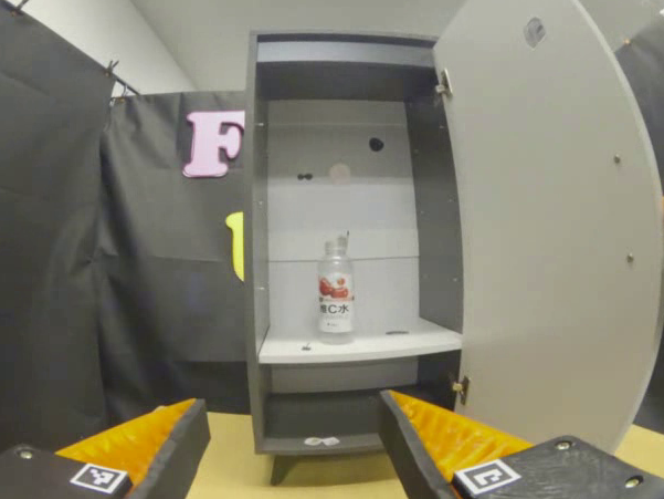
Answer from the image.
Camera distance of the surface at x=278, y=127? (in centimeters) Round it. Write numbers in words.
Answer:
seventy-four centimetres
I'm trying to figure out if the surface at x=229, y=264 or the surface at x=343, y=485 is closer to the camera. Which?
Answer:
the surface at x=343, y=485
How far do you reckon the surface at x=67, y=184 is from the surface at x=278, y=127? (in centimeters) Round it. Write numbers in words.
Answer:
eighty-four centimetres
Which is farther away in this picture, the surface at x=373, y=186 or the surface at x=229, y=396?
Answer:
the surface at x=229, y=396
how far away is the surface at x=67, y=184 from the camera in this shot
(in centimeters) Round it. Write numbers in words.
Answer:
ninety-seven centimetres
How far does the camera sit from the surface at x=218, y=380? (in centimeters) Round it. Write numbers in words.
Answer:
one hundred twenty-two centimetres
